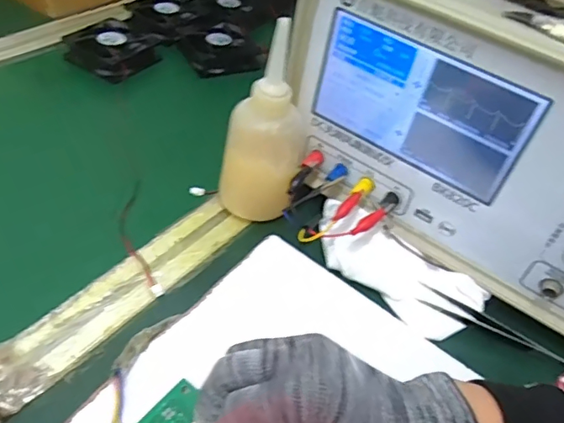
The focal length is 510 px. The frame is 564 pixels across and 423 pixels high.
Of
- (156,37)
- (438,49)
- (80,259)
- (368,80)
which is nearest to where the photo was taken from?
(438,49)

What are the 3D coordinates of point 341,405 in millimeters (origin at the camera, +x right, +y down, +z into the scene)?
(28, 92, 240)

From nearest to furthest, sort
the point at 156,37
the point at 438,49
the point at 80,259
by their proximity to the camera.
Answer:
the point at 438,49 < the point at 80,259 < the point at 156,37

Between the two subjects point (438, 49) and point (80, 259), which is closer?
point (438, 49)

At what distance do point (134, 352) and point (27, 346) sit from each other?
7.3 centimetres

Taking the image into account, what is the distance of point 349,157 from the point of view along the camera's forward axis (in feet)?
1.384

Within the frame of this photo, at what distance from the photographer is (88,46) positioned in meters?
0.565

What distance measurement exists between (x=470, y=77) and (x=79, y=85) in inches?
16.37

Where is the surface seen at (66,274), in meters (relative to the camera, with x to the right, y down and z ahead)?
(-0.225, 0.066, 0.530)

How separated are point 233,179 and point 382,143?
12.4 centimetres

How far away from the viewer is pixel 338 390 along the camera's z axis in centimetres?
24.0

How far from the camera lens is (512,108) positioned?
1.070 ft

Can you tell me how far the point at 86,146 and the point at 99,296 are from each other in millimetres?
246

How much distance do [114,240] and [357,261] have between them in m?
0.292

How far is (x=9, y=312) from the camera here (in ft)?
1.612

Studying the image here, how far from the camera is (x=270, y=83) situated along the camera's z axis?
14.51 inches

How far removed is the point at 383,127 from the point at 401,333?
0.155 metres

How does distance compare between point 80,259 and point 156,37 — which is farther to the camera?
point 156,37

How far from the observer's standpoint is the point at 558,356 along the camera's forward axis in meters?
0.370

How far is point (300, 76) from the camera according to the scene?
0.407 meters

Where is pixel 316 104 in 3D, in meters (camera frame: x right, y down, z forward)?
(0.028, -0.088, 0.417)

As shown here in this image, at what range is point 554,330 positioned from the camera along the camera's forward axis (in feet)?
1.248

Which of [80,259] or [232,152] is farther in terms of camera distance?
[80,259]
